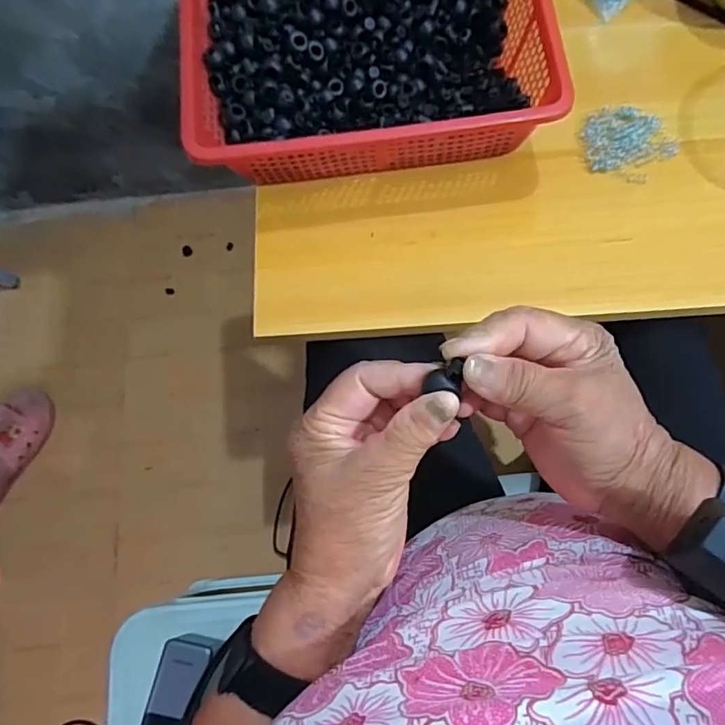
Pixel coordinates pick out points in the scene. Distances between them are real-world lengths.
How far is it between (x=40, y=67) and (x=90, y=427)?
1.855ft

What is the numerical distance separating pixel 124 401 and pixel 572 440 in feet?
3.135

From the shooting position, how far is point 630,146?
47.6 cm

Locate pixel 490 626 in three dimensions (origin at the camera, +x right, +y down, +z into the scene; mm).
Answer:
(58, 119, 213)

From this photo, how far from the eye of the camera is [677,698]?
15.1 cm

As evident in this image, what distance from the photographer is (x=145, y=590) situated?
0.913 metres

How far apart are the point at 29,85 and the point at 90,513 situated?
69.3cm

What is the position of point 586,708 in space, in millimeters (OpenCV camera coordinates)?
(78, 120, 157)

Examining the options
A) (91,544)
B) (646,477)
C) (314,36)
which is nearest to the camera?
(646,477)

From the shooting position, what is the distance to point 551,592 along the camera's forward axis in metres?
0.221

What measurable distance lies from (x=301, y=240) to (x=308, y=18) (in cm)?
18.3

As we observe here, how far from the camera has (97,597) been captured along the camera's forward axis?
0.902m

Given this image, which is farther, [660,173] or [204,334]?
[204,334]

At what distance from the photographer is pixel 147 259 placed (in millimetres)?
1094

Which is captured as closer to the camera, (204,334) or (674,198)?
(674,198)

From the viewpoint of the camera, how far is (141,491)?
0.956m

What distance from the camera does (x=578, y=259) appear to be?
450mm

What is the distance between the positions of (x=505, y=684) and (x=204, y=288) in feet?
3.293

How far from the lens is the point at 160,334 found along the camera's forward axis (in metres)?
1.052

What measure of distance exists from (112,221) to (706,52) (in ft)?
3.288

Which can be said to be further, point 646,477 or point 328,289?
point 328,289

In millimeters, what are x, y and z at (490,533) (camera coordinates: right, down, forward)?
(78, 104, 293)

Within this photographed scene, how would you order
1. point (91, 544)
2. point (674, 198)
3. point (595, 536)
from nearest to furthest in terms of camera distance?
point (595, 536) < point (674, 198) < point (91, 544)
